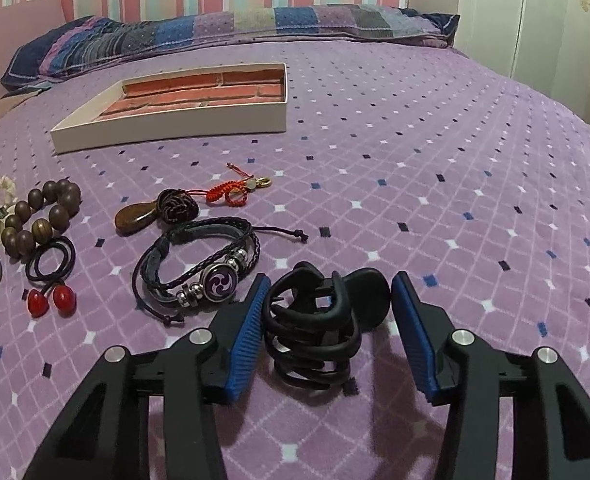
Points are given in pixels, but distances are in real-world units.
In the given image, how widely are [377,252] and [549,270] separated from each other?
12.0 centimetres

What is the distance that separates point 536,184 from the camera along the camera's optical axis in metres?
0.218

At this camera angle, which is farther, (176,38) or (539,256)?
(176,38)

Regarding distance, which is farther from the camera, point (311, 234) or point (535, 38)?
point (535, 38)

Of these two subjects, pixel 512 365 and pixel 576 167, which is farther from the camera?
pixel 576 167

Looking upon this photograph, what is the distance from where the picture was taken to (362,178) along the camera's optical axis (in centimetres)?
23.3

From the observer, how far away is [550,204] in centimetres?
19.3

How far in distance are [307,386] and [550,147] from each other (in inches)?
16.78

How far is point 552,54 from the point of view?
0.947 metres

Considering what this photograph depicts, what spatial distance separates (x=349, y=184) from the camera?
0.228m

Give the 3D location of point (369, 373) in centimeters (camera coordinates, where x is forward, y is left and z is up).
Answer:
(11.7, -3.0, -5.8)

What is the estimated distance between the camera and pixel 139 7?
3.997ft

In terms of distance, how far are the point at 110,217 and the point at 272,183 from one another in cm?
13.4

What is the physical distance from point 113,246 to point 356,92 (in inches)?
15.89

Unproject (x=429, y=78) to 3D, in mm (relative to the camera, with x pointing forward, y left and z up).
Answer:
(520, -281, 337)

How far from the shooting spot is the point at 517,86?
22.36 inches

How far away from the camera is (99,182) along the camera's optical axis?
0.243 m
